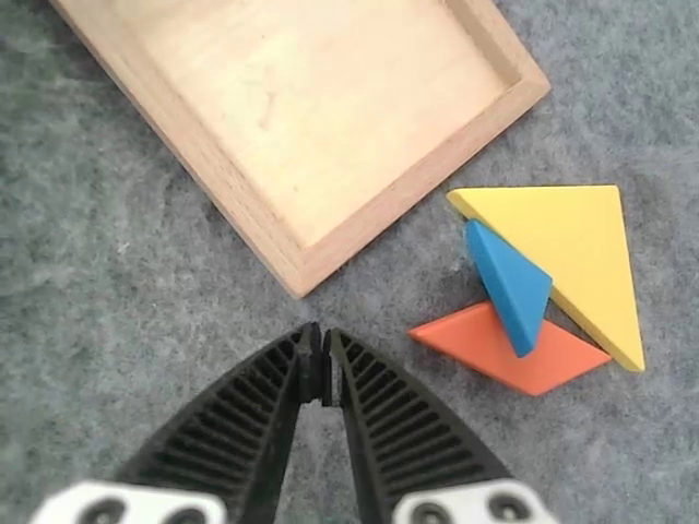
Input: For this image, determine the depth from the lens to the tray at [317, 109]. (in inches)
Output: 6.4
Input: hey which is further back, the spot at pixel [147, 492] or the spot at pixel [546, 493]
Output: spot at pixel [546, 493]
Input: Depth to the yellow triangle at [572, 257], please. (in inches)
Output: 6.8
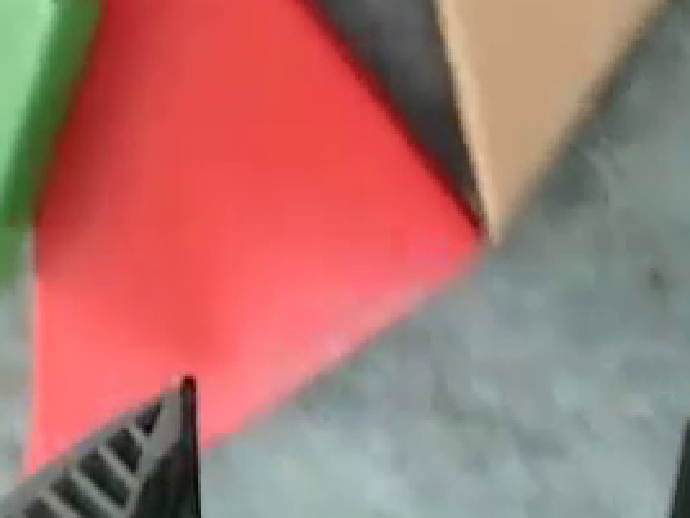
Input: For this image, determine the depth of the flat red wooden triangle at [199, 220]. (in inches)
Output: 5.8
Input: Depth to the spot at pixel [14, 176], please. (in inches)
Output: 5.5
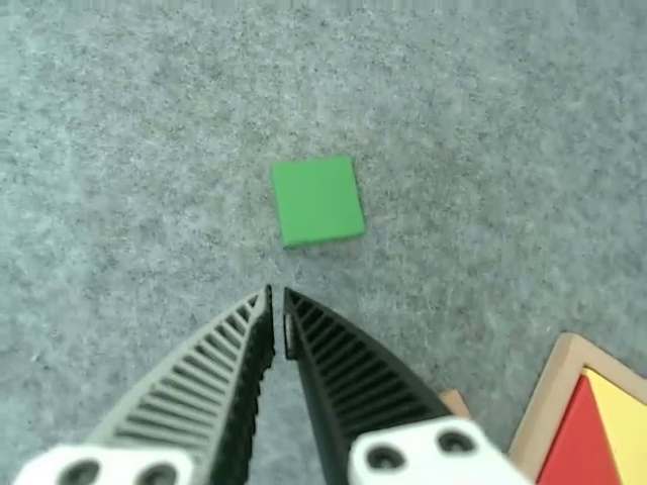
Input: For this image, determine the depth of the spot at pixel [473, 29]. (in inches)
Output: 7.9
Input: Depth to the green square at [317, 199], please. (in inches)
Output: 6.8
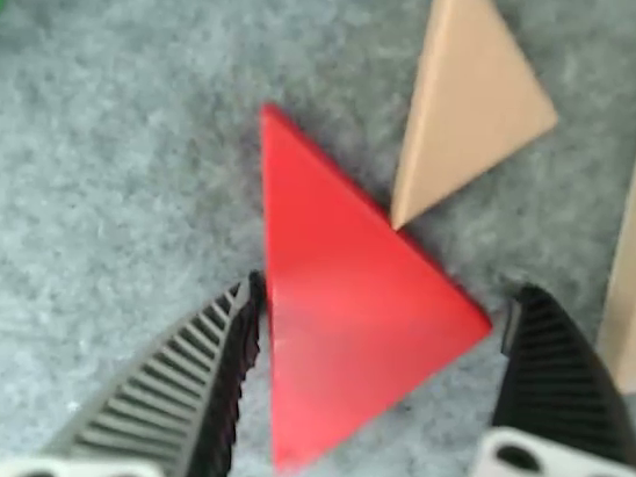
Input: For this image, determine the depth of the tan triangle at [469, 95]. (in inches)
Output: 3.5
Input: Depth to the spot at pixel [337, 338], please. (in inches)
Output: 4.5
